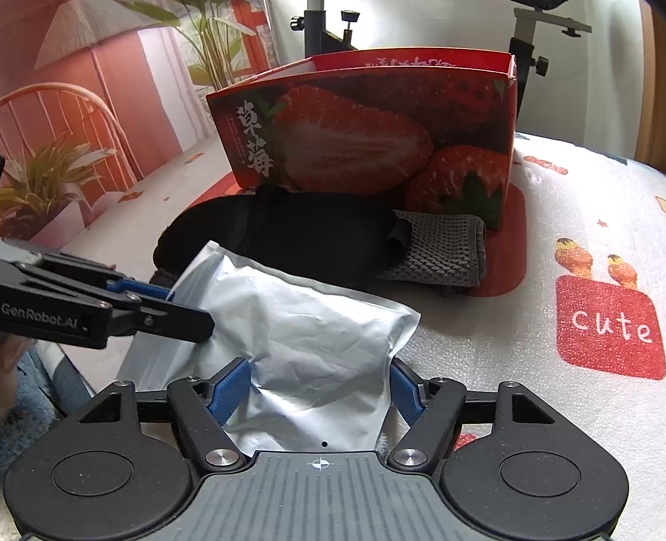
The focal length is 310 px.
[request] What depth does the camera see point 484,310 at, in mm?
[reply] 185 millimetres or so.
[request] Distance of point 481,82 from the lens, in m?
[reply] I'd estimate 0.166 metres.
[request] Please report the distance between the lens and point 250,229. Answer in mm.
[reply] Roughly 245 millimetres from the viewpoint.
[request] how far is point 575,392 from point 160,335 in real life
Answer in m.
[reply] Around 0.224 metres, point to point.
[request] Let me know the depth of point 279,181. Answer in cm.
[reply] Roughly 33.6 centimetres from the viewpoint.
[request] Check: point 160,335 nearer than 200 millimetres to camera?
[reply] yes
